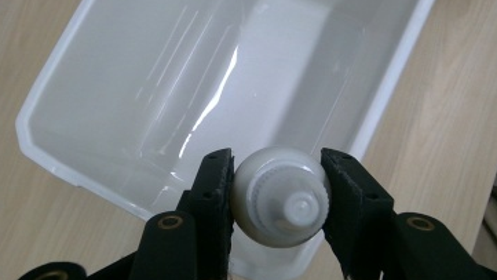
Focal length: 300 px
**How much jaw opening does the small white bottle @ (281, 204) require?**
Approx. 3 centimeters.

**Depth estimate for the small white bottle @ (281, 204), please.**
Approx. 8 centimeters.

